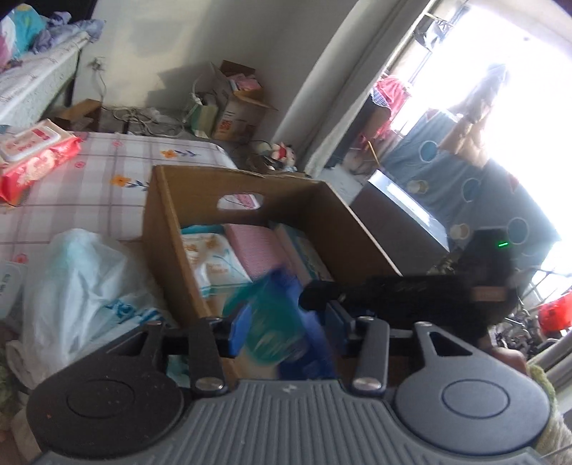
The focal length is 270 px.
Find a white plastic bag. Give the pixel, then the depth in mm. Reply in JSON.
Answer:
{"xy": [79, 286], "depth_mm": 137}

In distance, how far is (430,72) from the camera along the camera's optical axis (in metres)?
1.867

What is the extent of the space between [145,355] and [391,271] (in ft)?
1.110

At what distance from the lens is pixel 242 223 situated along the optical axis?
404 mm

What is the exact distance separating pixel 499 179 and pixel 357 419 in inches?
92.63

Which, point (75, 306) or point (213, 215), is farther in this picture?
point (213, 215)

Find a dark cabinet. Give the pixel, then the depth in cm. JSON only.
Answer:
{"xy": [400, 221], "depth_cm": 124.0}

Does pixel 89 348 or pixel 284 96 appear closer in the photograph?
pixel 89 348

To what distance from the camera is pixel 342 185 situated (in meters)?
2.191

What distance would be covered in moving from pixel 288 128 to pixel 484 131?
53.81 inches

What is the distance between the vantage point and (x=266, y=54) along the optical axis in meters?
1.598

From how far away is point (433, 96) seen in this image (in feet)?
6.342

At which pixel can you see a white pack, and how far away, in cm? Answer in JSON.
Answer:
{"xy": [211, 257], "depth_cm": 29.8}

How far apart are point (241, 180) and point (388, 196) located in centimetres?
106.1

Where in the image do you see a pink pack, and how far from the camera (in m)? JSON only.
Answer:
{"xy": [257, 250], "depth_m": 0.353}

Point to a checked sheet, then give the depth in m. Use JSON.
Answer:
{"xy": [107, 185], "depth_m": 0.341}

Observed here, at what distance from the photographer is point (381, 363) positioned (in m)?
0.069

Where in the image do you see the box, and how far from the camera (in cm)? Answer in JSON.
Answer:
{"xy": [161, 221], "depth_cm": 23.0}

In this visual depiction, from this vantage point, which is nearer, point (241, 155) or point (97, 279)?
point (97, 279)

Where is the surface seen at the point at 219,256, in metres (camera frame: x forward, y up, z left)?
(0.303, -0.011, 0.080)

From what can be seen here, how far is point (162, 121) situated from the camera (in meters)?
1.477

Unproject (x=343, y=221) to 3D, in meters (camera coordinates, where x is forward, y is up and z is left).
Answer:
(0.409, 0.039, -0.084)

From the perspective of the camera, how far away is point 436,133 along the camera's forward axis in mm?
1968
